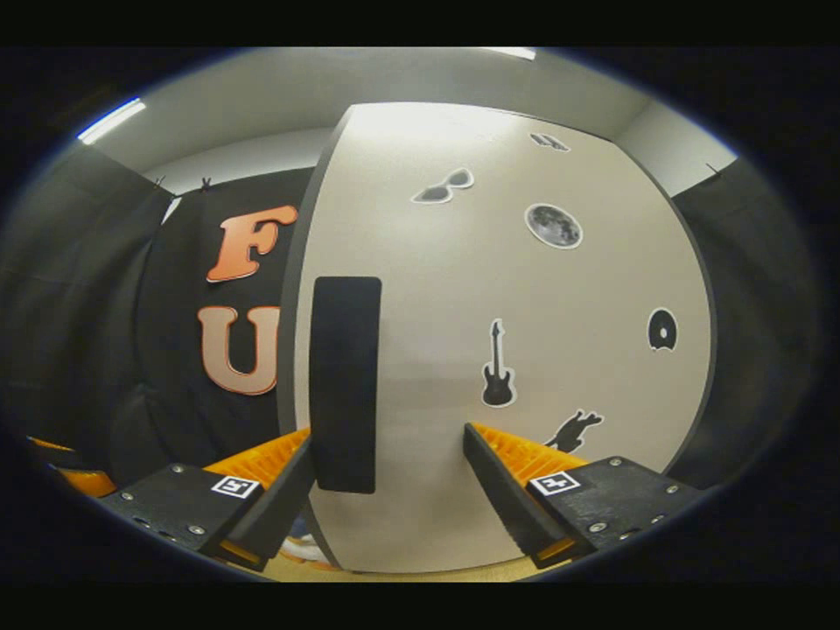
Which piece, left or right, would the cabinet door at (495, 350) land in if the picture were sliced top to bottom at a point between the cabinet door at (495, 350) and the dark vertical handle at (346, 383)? right
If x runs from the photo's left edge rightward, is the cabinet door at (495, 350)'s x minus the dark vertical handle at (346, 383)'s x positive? yes
